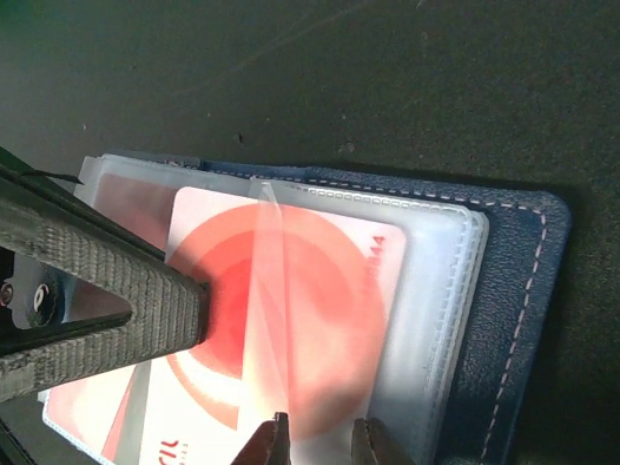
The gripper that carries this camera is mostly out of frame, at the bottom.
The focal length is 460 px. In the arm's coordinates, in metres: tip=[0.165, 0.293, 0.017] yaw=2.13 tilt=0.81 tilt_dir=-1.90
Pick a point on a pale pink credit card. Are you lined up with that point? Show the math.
Pale pink credit card: at (302, 280)
Spot straight below the gripper: (336, 441)
Error right in the image: about -0.005 m
Error up in the image: about 0.035 m
Image right, in the arm's axes = (cos(yaw), sin(yaw)) = (cos(2.13), sin(2.13)) = (-0.531, 0.848)
Image up, in the arm's axes = (-sin(yaw), cos(yaw)) = (-0.848, -0.531)
Move = error right * image right + error up * image up = -0.005 * (-0.531, 0.848) + 0.035 * (-0.848, -0.531) = (-0.027, -0.023) m
Goal = tip + move = (0.165, 0.293) + (-0.027, -0.023) = (0.138, 0.270) m
Length of the move = sqrt((-0.027)^2 + (-0.023)^2) = 0.035 m
Lined up (within 0.02 m)? 0.035 >= 0.02, so no
